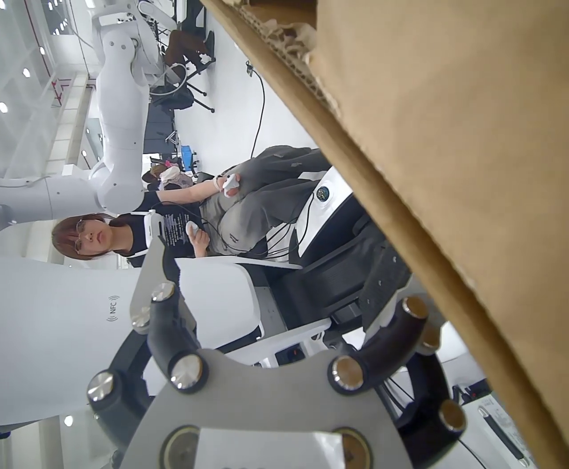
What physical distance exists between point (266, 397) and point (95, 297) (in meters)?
0.36

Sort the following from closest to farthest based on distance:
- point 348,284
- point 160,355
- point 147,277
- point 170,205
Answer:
point 160,355
point 147,277
point 348,284
point 170,205

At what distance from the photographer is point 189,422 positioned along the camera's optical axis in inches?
1.85

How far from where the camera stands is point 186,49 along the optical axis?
2.25m

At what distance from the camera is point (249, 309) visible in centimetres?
38.8

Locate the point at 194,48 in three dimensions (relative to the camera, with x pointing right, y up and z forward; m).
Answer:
(-0.924, 1.996, 2.244)

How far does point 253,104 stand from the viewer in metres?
1.77

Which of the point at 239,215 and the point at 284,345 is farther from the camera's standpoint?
the point at 239,215

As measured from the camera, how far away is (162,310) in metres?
0.07

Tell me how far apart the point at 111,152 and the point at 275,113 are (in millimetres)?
1317

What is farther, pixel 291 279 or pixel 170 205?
pixel 170 205

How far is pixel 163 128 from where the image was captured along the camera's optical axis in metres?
4.02

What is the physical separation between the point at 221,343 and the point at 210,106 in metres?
3.04

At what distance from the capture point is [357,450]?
0.140 feet

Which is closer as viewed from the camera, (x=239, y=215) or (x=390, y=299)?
(x=390, y=299)

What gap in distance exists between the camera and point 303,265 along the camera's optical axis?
30.73 inches

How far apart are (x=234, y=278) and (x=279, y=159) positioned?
54.2 centimetres

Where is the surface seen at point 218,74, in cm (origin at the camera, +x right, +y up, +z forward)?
(-65.7, 171.0, 230.0)

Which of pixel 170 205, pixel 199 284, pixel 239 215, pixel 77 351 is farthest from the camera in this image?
pixel 170 205

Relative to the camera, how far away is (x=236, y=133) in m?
2.17

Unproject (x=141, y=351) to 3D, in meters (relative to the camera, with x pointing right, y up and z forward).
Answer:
(-0.049, -0.045, 0.074)

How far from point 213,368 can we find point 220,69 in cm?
285.9

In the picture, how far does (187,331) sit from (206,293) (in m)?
0.32
